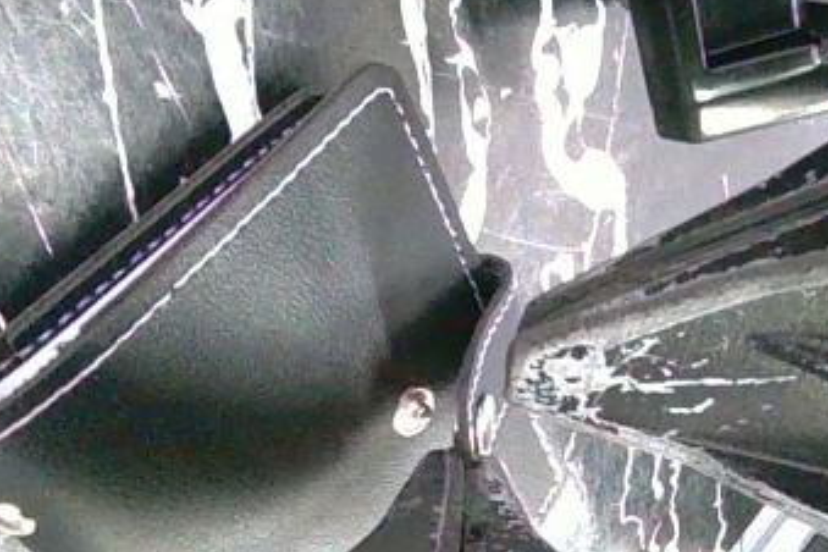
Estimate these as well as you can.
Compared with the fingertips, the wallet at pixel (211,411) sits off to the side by 32 mm to the left.
